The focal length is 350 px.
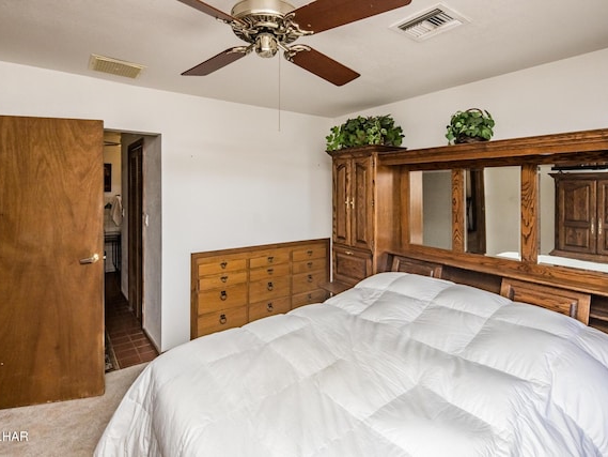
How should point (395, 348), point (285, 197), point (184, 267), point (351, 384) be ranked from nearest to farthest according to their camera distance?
1. point (351, 384)
2. point (395, 348)
3. point (184, 267)
4. point (285, 197)

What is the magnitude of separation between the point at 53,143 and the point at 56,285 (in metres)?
1.01

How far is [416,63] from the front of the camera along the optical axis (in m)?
2.56

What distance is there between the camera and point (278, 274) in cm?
393

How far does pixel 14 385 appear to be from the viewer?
7.85ft

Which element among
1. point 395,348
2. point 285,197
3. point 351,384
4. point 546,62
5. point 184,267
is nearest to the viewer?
point 351,384

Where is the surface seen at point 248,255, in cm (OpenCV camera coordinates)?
(-59, 28, 368)

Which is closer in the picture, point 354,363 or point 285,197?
point 354,363

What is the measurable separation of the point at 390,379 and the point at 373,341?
0.35m

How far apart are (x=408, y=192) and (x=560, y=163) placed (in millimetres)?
1202

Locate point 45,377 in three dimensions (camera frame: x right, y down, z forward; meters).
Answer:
(-1.87, 1.07, 2.46)

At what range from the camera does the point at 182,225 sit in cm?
329

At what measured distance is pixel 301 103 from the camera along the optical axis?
3624 millimetres

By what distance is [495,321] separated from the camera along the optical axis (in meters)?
1.98

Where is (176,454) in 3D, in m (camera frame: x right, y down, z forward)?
(-0.45, 0.79, 1.21)

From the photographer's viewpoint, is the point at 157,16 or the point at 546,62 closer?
the point at 157,16

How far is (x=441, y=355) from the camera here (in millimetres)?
1756

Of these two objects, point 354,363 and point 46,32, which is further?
point 46,32

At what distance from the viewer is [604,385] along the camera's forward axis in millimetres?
1552

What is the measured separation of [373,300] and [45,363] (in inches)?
94.4

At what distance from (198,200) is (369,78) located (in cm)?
191

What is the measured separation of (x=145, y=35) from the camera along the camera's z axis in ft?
6.78

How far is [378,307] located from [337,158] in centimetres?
182
